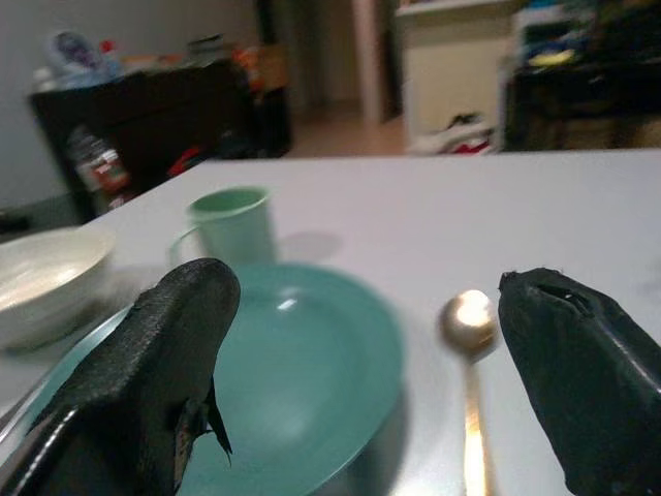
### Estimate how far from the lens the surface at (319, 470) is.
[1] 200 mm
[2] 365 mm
1

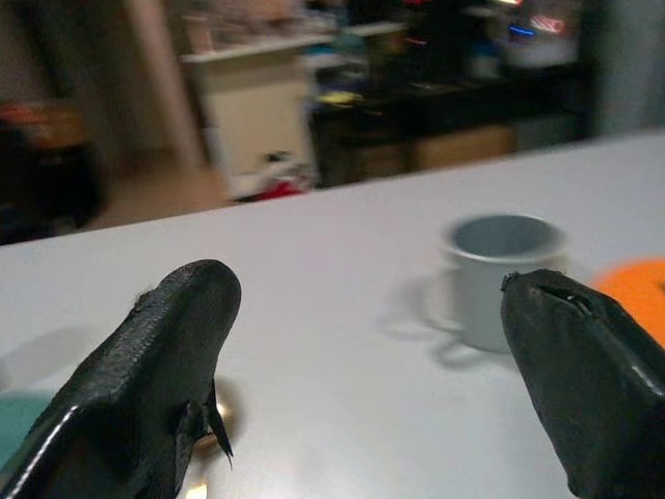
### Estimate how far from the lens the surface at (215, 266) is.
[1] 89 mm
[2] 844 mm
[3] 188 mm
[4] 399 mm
1

